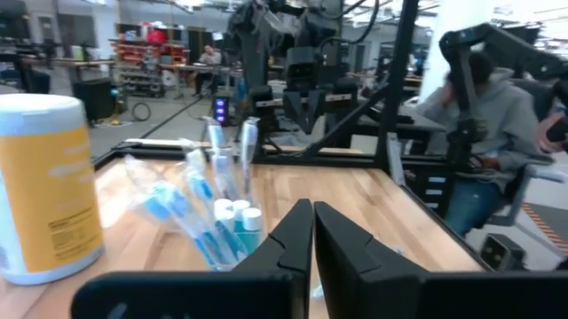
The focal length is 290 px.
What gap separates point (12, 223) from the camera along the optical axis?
0.963 feet

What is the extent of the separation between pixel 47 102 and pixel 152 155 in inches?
15.81

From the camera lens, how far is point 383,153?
0.734 m

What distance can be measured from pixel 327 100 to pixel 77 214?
0.394m

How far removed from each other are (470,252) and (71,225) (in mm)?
549

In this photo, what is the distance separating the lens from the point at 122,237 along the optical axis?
407 mm

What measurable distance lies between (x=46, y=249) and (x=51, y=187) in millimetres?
74

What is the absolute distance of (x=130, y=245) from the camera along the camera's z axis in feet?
1.296

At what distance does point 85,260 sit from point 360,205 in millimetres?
448

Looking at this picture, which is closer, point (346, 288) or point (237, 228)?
point (346, 288)

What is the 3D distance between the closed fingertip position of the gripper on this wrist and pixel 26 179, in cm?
31.9

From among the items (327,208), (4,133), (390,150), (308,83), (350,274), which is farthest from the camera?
(390,150)

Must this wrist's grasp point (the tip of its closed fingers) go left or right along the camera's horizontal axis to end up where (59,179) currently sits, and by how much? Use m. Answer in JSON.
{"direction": "left", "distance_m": 0.248}

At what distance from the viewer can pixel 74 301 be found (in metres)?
0.036

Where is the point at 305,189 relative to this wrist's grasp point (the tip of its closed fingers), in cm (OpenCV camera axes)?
(3.0, 4.0, 49.6)

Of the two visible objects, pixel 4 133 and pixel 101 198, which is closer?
pixel 4 133

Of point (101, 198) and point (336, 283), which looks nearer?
point (336, 283)

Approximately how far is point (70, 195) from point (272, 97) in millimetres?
337

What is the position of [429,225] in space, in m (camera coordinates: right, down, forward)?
(0.259, 0.116, 0.515)

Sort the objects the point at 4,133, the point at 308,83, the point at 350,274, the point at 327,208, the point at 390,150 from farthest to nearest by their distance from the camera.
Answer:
1. the point at 390,150
2. the point at 308,83
3. the point at 4,133
4. the point at 327,208
5. the point at 350,274

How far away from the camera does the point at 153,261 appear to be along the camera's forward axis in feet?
1.217

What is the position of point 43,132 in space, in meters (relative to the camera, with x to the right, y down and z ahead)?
(-0.237, -0.028, 0.277)

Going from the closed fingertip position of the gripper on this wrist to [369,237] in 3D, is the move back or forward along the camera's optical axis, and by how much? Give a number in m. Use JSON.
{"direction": "back", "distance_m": 0.035}

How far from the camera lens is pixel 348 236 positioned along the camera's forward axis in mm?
76

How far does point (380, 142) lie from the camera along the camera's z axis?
728mm

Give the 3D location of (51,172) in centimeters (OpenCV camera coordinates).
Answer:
(-24.2, 1.2, 29.2)

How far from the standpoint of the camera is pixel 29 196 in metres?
0.288
